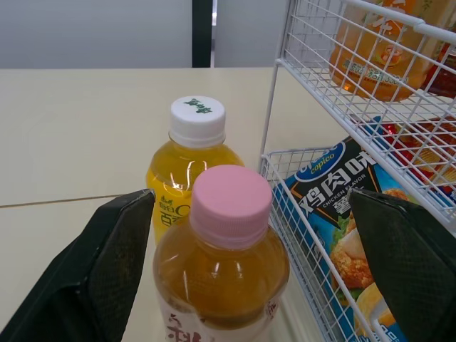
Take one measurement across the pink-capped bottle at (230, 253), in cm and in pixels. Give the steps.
True size ≈ 5.9 cm
Opposite edges: (154, 253), (286, 253)
Apparent size = 286 - 154 = 132 px
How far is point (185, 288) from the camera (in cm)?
10.8
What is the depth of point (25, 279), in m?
0.23
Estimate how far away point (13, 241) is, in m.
0.25
